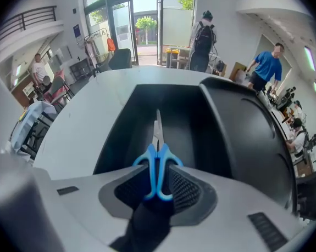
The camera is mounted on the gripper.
Question: Tell me the distance from the viewpoint to the point at (226,61). Reply in plain English.
Answer: Roughly 1.88 m from the viewpoint.

Question: Between the point at (185,54) and the point at (95,61), which is at greater depth? Reply in plain English.
Answer: Farther: the point at (95,61)

Question: closest to cam between the point at (162,48) and the point at (104,64)? Reply in plain English.
Answer: It looks like the point at (104,64) is nearer.

Question: distance from camera to the point at (138,50)? Reply in plain English.
Answer: The point at (138,50) sits about 2.29 m away.

Question: Say the depth of the point at (145,59). Reply in plain English.
Answer: I'd estimate 2.58 m.

